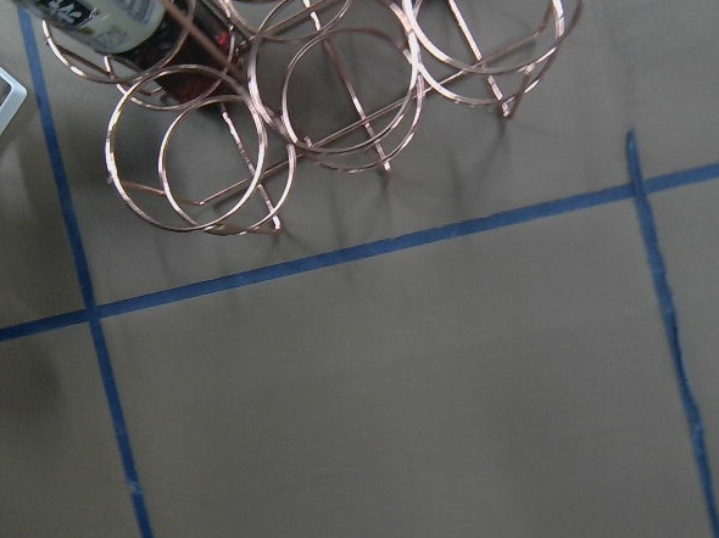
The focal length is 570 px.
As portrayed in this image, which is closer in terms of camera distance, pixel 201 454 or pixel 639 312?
pixel 639 312

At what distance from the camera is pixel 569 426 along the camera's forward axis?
38.2 cm

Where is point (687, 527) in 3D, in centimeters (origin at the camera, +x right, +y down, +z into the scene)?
(21.9, 17.3, 37.3)

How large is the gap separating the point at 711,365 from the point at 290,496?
0.990 ft

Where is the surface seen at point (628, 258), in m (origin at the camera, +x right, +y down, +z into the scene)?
(0.178, -0.007, 0.374)

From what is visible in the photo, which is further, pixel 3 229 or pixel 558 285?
pixel 3 229

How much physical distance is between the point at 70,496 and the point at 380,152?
1.153 ft

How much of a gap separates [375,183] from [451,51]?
103 millimetres

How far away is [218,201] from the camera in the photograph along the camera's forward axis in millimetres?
413

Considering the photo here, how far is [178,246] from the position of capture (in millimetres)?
419

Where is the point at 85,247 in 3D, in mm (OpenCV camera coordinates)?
(-206, -16, 429)

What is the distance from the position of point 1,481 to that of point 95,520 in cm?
8.3

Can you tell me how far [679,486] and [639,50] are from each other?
0.290 m

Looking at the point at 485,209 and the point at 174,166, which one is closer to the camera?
the point at 485,209

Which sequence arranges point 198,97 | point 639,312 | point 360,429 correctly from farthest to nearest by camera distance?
point 360,429 > point 639,312 > point 198,97

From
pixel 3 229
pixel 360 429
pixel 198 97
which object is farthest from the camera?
pixel 3 229

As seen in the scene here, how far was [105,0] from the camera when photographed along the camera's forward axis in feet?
0.870

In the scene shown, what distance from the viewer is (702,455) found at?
37.1 cm

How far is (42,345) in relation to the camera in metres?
0.436

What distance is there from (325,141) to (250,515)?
0.909ft

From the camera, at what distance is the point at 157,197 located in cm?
41.9

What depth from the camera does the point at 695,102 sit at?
365 mm

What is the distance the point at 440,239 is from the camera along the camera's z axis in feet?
1.283
